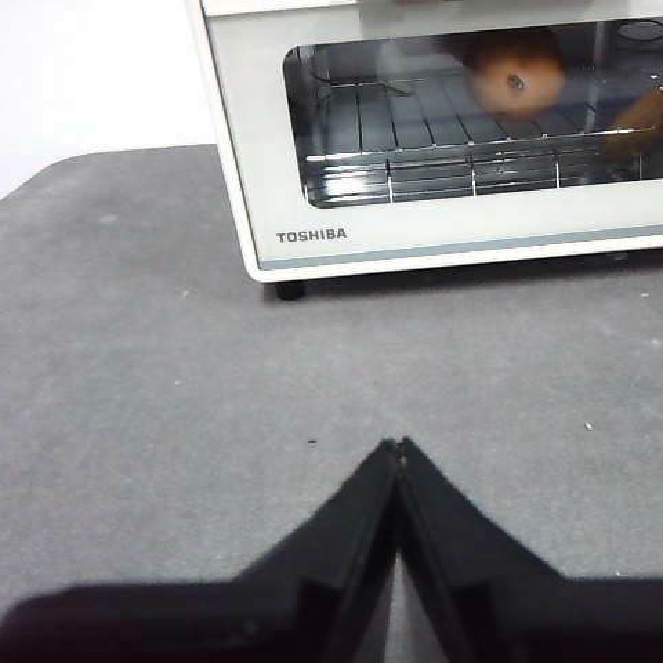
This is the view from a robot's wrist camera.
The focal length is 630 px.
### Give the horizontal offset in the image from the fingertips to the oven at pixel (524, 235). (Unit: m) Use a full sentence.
Seen from the wrist camera, the oven at pixel (524, 235) is offset from the fingertips by 0.078 metres right.

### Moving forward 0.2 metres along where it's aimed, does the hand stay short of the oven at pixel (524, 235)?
Yes.

